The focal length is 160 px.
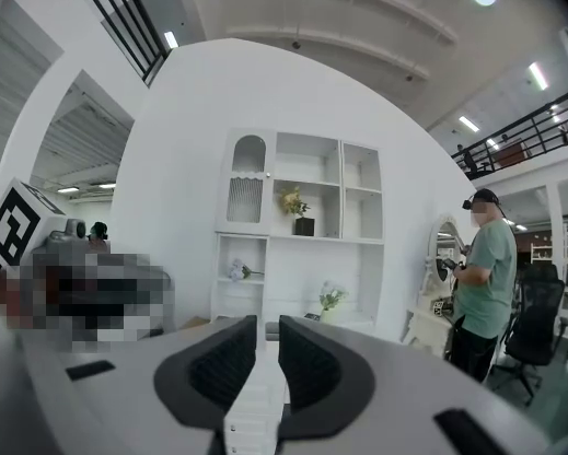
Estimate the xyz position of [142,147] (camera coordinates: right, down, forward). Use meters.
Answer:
(-1.251, -0.753, 1.114)

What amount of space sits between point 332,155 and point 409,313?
4.803 ft

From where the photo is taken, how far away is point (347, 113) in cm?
133.7

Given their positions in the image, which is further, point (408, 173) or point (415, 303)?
point (408, 173)

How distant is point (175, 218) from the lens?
107.4cm

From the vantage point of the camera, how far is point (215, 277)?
2.700 ft

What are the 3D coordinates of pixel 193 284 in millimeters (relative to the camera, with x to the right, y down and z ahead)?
(-642, 408, 1031)

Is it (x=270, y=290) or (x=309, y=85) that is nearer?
(x=270, y=290)

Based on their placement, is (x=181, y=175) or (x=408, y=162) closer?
(x=181, y=175)

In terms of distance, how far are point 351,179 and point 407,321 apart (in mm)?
1313

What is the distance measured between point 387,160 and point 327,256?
1.029 metres

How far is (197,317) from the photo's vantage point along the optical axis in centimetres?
98.6

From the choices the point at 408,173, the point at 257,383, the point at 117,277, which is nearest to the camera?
the point at 117,277

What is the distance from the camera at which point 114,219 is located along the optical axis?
1.022 meters

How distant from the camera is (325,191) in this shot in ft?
3.507

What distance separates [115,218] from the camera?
1.024 metres

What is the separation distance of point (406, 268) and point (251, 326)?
1.574 metres

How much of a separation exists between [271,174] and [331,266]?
0.742 m

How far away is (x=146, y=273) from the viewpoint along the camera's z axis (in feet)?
0.410

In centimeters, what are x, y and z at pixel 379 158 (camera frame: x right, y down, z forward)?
(64.4, -46.8, 100.9)

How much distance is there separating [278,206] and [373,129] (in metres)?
1.184

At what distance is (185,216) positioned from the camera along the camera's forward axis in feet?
3.555

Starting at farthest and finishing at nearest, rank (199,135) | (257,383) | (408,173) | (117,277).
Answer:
(408,173)
(199,135)
(257,383)
(117,277)
